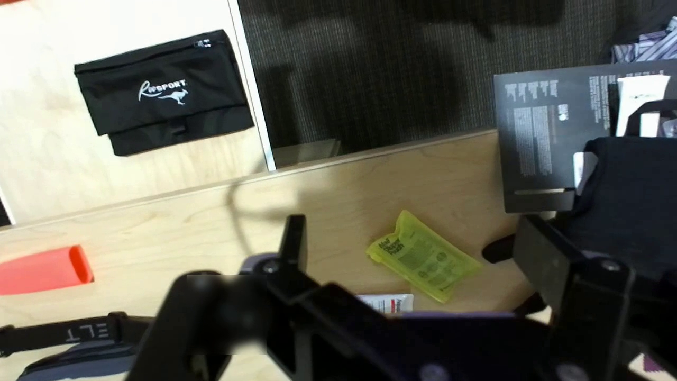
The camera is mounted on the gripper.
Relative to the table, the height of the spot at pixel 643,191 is 5.8 cm.
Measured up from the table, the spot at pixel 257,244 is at 0.0 cm.
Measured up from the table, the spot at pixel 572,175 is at 2.0 cm.
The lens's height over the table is 36.2 cm.
